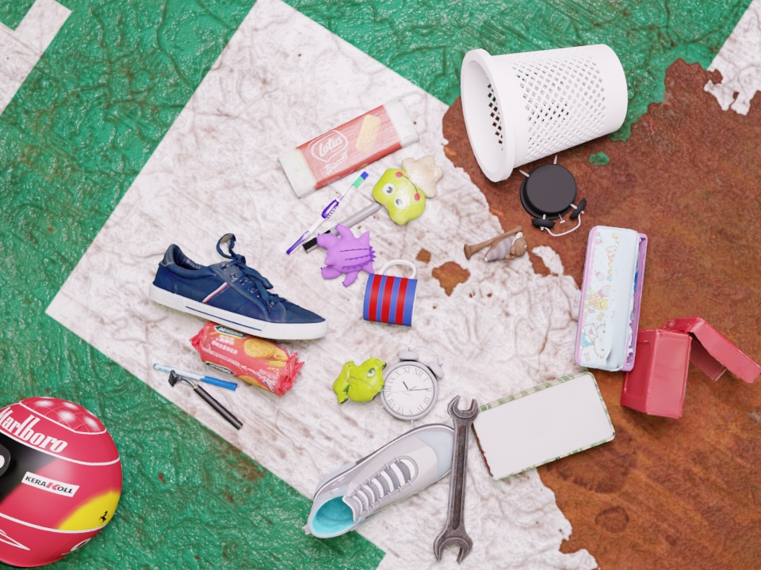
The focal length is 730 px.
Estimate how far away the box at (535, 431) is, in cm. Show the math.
Endpoints: (478, 446), (604, 402)
True size: about 20.5 cm
Size in pixels = sqrt((604 - 478)^2 + (446 - 402)^2) = 133 px
Distance from the camera = focal length * true size / size in pixels = 730 * 20.5 / 133 = 112.5 cm
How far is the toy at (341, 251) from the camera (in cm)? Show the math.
Endpoints: (346, 226), (346, 287)
True size: about 9.6 cm
Size in pixels = 287 - 226 = 61 px
Distance from the camera = focal length * true size / size in pixels = 730 * 9.6 / 61 = 114.9 cm
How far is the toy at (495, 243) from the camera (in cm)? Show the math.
Endpoints: (466, 258), (525, 238)
True size: about 9.9 cm
Size in pixels = sqrt((525 - 466)^2 + (258 - 238)^2) = 62 px
Distance from the camera = focal length * true size / size in pixels = 730 * 9.9 / 62 = 116.6 cm
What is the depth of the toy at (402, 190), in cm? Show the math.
Endpoints: (379, 204), (433, 157)
True size: about 11.4 cm
Size in pixels = sqrt((433 - 379)^2 + (204 - 157)^2) = 72 px
Distance from the camera = focal length * true size / size in pixels = 730 * 11.4 / 72 = 115.6 cm
